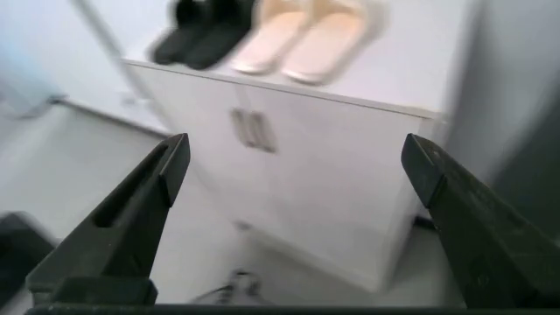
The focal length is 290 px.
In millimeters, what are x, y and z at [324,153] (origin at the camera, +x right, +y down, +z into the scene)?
(85, -5, 538)

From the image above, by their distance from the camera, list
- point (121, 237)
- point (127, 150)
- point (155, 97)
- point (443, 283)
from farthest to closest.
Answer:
point (127, 150) → point (443, 283) → point (155, 97) → point (121, 237)

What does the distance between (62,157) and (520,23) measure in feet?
6.582

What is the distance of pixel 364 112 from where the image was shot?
0.408 meters

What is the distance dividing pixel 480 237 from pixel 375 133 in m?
0.369

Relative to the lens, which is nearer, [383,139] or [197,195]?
[383,139]

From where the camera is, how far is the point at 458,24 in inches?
15.87

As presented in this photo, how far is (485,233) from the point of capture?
77 millimetres

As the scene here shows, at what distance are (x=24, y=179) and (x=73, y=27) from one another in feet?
3.166

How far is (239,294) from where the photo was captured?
107.6 centimetres

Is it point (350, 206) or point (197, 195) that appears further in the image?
point (197, 195)

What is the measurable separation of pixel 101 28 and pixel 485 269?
4.563 ft

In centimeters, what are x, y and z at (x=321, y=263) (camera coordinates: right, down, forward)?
(16.1, 40.6, 107.0)

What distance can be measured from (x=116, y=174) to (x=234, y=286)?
0.862m

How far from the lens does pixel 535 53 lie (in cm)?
54.5

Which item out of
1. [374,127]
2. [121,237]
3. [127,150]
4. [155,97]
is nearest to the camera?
[121,237]

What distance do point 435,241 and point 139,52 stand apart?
109.0cm

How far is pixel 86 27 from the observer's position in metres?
1.160

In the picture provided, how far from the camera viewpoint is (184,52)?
1.606ft

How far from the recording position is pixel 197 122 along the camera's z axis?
26.57 inches

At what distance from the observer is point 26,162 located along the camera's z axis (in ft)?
5.435

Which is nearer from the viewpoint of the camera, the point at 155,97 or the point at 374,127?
the point at 374,127

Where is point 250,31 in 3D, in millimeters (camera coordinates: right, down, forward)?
(-47, -209, 476)
